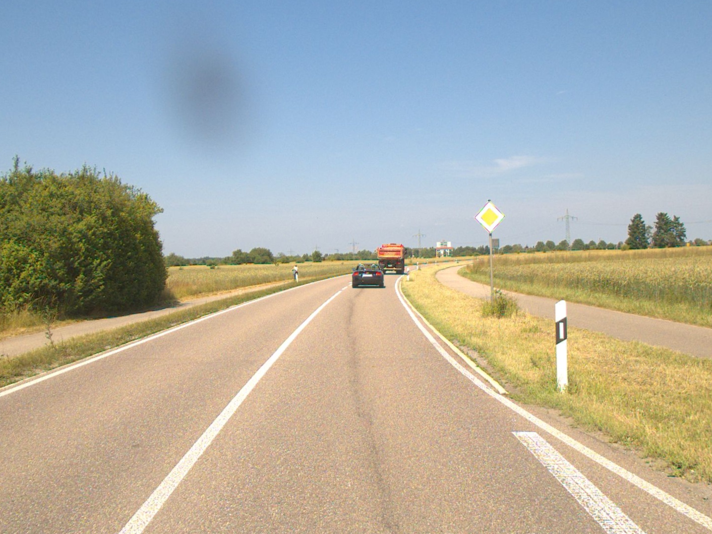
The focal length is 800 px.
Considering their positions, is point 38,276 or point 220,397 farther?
point 38,276

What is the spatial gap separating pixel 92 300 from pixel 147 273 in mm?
5632

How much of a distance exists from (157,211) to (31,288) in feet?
36.2

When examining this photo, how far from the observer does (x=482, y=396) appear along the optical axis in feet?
31.0

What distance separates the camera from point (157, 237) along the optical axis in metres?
39.2

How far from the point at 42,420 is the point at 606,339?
10.6 meters

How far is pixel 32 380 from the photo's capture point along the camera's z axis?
34.5ft

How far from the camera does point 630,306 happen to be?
23.2 metres

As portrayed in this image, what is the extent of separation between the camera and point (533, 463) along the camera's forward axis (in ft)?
20.4

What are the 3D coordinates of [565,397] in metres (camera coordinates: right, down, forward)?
(2.34, 1.39, 8.95)

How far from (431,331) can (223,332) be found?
4.58 meters

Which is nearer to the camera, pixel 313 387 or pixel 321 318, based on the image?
pixel 313 387

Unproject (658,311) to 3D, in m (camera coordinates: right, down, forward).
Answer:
(7.97, 1.10, 21.09)

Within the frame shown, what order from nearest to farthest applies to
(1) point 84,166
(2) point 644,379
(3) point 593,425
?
(3) point 593,425 < (2) point 644,379 < (1) point 84,166

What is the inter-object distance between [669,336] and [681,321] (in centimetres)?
334

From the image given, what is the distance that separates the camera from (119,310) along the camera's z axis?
34.7m

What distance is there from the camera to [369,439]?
7.03 meters

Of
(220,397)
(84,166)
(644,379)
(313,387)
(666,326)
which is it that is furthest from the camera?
(84,166)

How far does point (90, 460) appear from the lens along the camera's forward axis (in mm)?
6228

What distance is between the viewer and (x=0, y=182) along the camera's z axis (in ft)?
104

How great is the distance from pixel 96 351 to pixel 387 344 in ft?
17.1

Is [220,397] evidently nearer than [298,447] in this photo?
No

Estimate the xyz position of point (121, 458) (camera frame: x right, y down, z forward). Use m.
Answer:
(-1.83, 1.43, 6.26)
